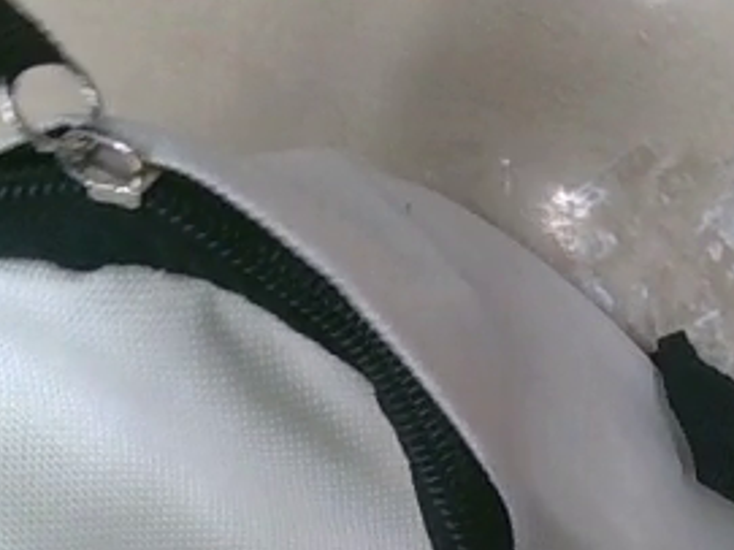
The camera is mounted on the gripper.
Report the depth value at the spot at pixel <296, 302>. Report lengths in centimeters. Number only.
13.1

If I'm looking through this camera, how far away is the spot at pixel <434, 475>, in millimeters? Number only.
125

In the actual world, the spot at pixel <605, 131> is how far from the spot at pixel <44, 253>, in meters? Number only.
0.145

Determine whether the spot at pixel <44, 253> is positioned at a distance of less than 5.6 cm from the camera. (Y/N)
N

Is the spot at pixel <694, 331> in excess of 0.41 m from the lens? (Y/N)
N

